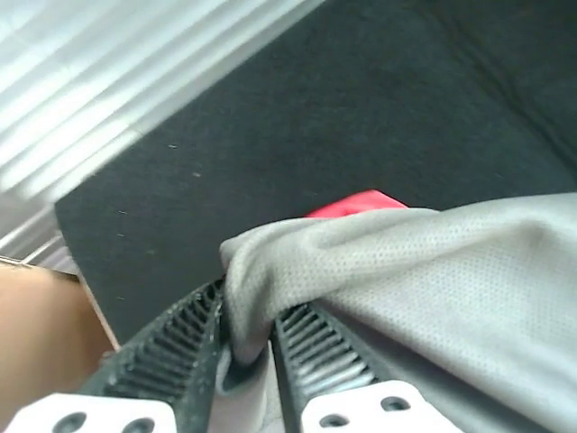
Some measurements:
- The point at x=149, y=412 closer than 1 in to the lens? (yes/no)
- No
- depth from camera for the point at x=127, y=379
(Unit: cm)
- 8.1 cm
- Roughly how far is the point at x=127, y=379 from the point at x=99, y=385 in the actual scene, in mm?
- 5 mm
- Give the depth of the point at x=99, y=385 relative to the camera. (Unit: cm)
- 7.8 cm
